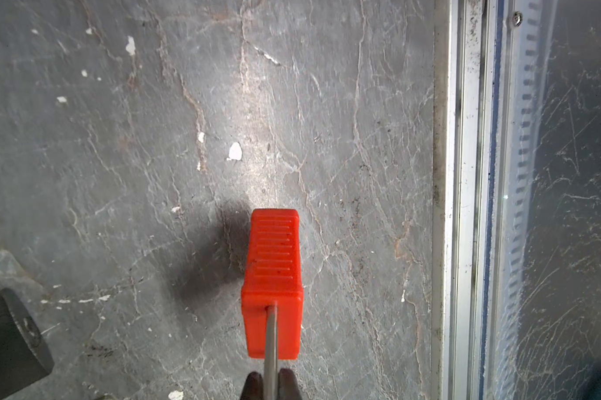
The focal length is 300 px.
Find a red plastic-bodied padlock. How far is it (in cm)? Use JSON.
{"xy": [273, 286], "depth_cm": 9.8}
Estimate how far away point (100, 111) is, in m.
0.112
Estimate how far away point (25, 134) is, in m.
0.102
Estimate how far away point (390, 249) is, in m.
0.201
